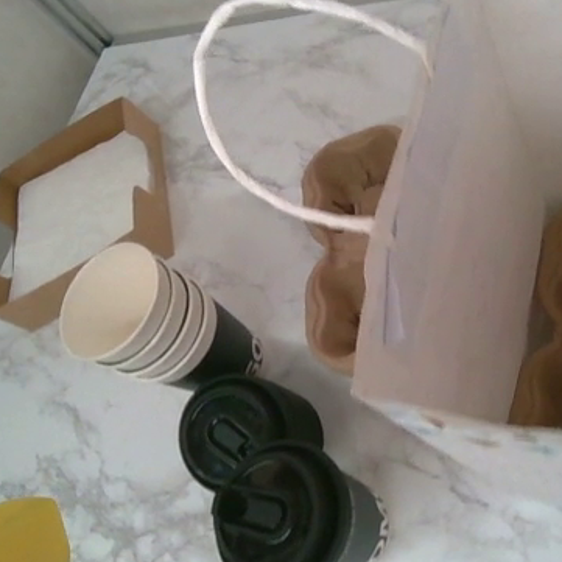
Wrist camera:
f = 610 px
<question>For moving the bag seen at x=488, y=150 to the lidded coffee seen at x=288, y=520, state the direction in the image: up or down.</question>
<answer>Down</answer>
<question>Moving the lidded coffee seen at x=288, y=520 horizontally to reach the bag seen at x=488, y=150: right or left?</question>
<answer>Right</answer>
